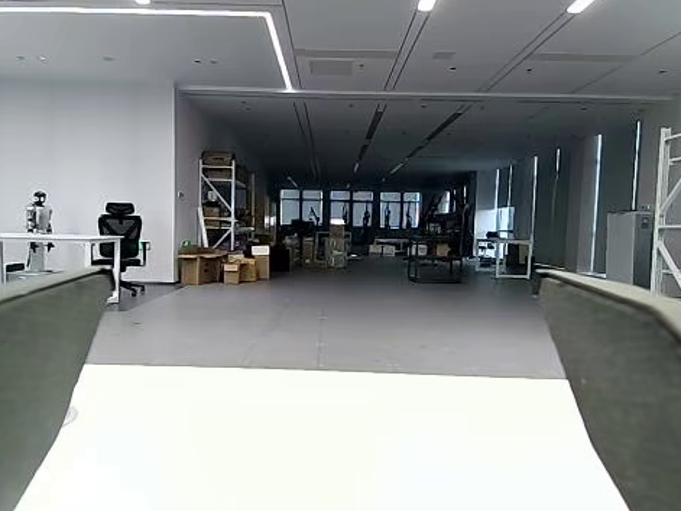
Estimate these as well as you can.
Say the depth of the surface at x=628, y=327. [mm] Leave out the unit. 67
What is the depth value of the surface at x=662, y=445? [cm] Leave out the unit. 6.5
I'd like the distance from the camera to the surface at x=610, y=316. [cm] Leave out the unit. 7.1
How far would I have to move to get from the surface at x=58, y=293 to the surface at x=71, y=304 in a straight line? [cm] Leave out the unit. 0.5
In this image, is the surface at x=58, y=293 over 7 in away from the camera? no
